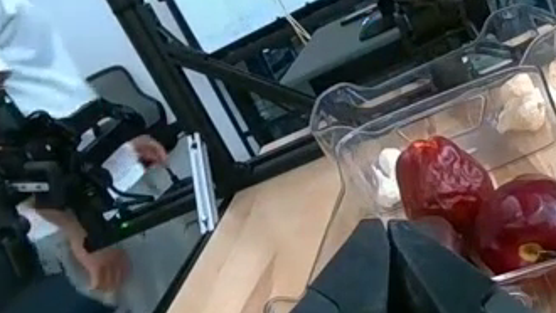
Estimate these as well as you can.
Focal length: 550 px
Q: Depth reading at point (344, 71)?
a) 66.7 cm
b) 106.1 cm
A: b) 106.1 cm
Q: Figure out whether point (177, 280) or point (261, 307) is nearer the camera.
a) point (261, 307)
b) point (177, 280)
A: a) point (261, 307)
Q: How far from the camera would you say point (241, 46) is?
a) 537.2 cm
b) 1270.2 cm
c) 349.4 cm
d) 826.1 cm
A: c) 349.4 cm
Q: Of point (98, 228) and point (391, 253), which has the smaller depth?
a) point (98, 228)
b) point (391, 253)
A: b) point (391, 253)
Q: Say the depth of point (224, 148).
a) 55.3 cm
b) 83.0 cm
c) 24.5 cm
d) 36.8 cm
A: b) 83.0 cm
